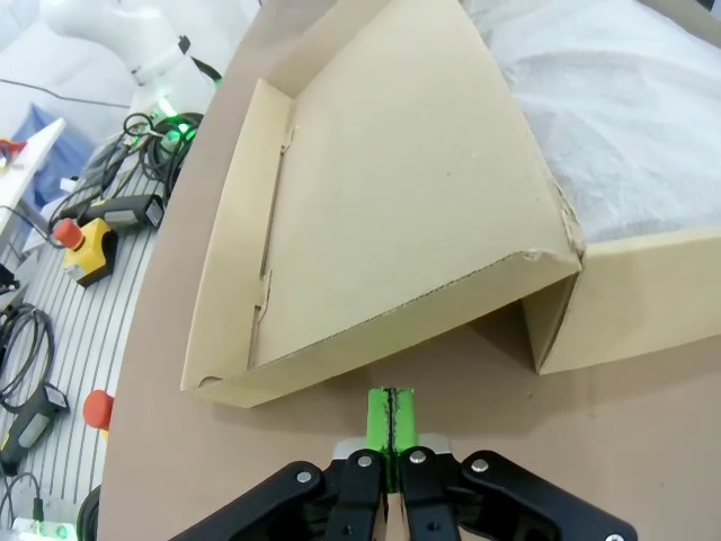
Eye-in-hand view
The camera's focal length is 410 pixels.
Measured from the camera, the spot at pixel x=305, y=404 is 8.8in away.
Looking through the camera, the spot at pixel x=572, y=405 is about 6.8in away.
Of the spot at pixel x=657, y=373 and the spot at pixel x=284, y=138, the one farther from the camera is the spot at pixel x=284, y=138.
The distance from the camera to the spot at pixel x=330, y=490 is 3.7in.
Looking at the spot at pixel x=126, y=393 and the spot at pixel x=126, y=477, the camera sits closer to the spot at pixel x=126, y=477.
